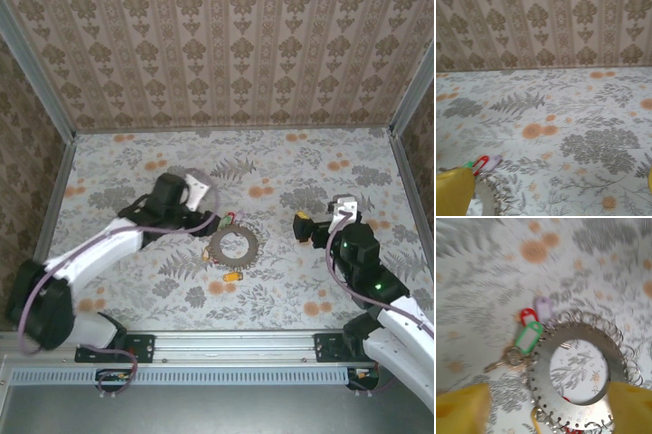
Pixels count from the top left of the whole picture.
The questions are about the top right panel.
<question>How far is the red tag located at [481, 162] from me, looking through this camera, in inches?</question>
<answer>Estimated at 14.6 in.</answer>
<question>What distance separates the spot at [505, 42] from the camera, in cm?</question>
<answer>Somewhere near 62.2 cm.</answer>
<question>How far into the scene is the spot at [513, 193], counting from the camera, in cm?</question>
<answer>The camera is 30.9 cm from the spot at [513, 193].</answer>
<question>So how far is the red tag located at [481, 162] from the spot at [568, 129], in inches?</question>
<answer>Best guess: 7.7 in.</answer>
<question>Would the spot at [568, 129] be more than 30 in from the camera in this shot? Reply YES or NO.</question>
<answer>NO.</answer>
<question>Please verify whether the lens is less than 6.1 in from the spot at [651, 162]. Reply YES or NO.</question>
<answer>NO.</answer>
